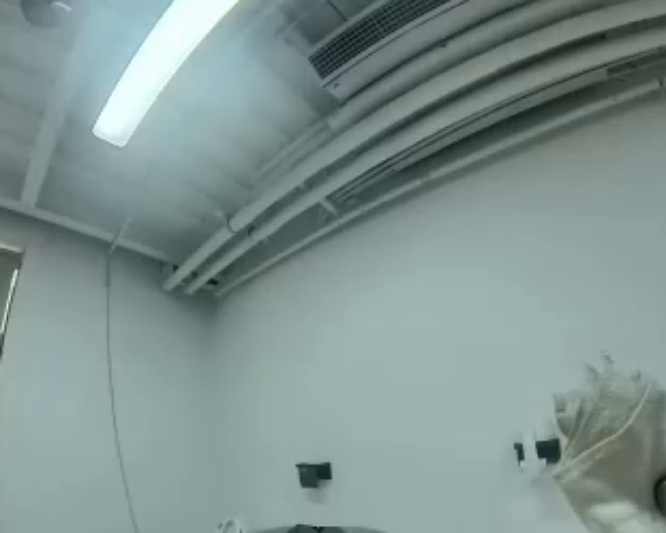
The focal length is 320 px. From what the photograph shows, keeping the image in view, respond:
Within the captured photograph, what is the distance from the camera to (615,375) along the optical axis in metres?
0.184

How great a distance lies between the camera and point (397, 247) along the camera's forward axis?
6.226 feet

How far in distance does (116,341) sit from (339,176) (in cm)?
193.6

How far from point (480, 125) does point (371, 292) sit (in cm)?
111.7

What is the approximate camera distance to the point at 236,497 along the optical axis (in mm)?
1886

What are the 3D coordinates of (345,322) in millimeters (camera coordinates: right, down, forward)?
(78, 328, 1908)

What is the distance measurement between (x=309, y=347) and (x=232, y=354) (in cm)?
83.7

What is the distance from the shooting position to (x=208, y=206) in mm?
2457

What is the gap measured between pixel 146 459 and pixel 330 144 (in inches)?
93.22

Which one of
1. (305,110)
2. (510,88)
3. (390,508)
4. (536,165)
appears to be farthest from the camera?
(305,110)

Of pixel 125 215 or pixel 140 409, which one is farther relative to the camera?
pixel 125 215

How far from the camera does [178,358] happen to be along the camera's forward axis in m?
2.399

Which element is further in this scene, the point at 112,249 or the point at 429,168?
the point at 112,249

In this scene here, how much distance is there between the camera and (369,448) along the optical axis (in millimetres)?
1492

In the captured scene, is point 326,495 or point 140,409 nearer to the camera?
point 326,495

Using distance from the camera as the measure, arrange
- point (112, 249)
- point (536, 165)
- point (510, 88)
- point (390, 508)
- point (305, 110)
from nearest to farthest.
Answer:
point (390, 508), point (510, 88), point (536, 165), point (305, 110), point (112, 249)

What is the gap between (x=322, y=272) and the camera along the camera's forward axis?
2.181m

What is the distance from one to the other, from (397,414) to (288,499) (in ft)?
3.114

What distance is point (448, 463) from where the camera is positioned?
123.9 centimetres

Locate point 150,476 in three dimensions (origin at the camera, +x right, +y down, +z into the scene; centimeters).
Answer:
(-132.8, 142.9, 175.8)

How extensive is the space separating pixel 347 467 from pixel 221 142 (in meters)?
2.097

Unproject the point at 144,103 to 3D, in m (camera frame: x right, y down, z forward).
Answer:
(-0.825, -0.785, 1.347)

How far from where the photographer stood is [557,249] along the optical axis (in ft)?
4.454
